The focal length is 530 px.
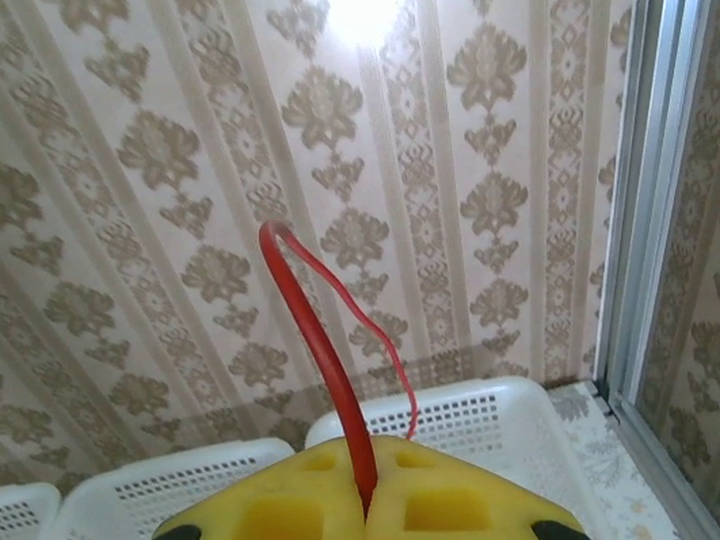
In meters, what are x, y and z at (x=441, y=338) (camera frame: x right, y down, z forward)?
(0.095, 0.080, 0.624)

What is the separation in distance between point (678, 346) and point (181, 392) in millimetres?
550

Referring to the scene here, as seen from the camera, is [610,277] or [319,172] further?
[610,277]

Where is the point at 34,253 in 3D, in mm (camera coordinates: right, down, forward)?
(-296, -15, 477)

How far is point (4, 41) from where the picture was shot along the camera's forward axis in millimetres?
372

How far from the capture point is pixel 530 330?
640mm

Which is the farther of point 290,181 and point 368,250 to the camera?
point 368,250

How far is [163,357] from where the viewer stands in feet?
1.888

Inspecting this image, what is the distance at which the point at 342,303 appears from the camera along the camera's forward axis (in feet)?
1.869

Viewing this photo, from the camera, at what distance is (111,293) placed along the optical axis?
51.6 cm

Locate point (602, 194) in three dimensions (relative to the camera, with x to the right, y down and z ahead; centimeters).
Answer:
(24.6, -7.6, 53.5)

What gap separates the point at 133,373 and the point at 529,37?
0.518 meters

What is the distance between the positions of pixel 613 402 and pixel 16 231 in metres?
0.685

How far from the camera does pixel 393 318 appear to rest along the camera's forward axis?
593 millimetres

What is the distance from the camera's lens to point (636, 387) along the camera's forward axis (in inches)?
26.10

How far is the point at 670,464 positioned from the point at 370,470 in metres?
0.666

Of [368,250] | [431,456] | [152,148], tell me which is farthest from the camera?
[368,250]

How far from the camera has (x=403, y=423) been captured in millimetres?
601

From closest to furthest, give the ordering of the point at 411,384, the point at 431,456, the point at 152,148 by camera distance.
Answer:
the point at 431,456 → the point at 152,148 → the point at 411,384

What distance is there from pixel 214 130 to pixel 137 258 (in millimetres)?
151

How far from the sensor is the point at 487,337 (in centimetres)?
63.4

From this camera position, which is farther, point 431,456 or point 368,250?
point 368,250

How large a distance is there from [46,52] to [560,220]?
1.577 feet
